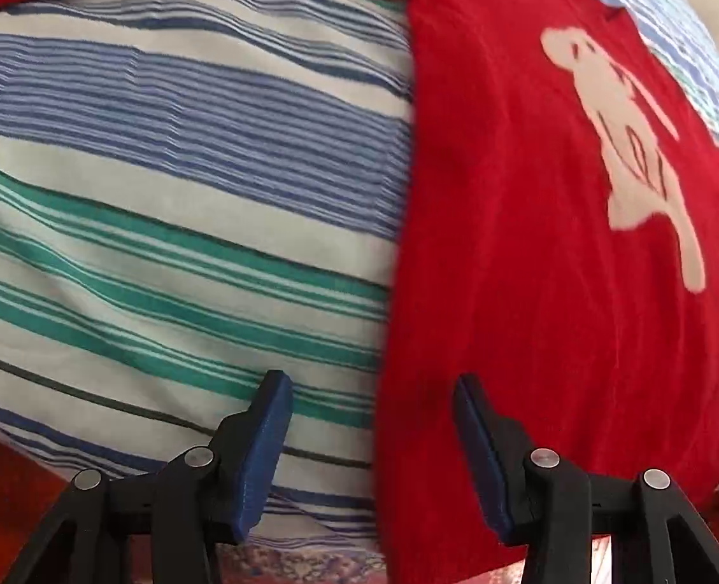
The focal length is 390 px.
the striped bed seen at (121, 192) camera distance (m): 0.101
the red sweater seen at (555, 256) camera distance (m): 0.144
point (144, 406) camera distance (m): 0.094
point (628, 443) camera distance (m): 0.146
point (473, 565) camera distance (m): 0.123
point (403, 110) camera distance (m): 0.143
